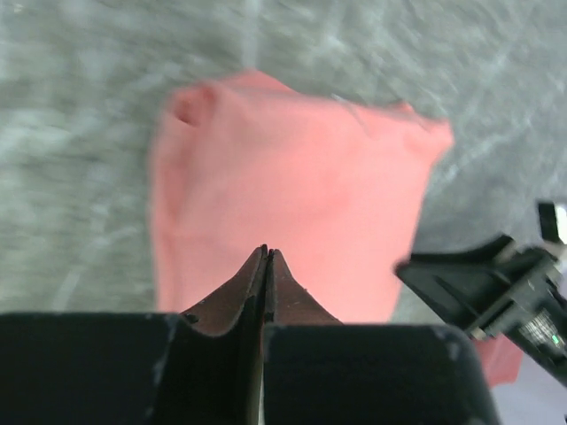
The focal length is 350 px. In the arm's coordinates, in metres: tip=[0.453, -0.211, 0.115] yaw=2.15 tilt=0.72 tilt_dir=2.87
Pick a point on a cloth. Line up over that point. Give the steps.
Cloth: at (260, 163)
Going straight down, the gripper lands at: (205, 201)
Offset right in the image ≈ 0.035 m
Offset up in the image ≈ 0.019 m
Image right, in the arm's axes = (cos(yaw), sin(yaw)) = (cos(2.15), sin(2.15)) = (-0.547, 0.837)
Image up, in the arm's axes = (-sin(yaw), cos(yaw)) = (-0.837, -0.547)
Move = offset right × image right + offset up × image up = 0.035 × (-0.547, 0.837) + 0.019 × (-0.837, -0.547) = (-0.035, 0.019) m
New position = tip + move = (0.453, -0.211) + (-0.035, 0.019) = (0.418, -0.192) m
Length of the move = √((-0.035)² + 0.019²) = 0.040 m
Lined up to begin with (within 0.02 m)? 0.040 ≥ 0.02, so no
